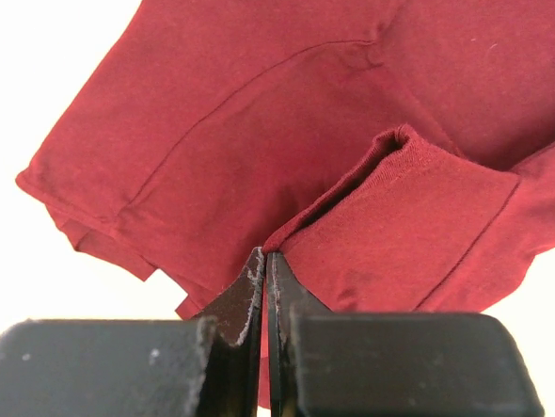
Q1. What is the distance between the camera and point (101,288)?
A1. 31 centimeters

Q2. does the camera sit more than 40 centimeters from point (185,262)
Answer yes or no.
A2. No

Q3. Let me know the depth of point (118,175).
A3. 26 centimeters

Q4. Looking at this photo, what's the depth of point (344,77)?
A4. 22 centimeters

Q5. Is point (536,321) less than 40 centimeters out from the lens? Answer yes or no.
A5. Yes

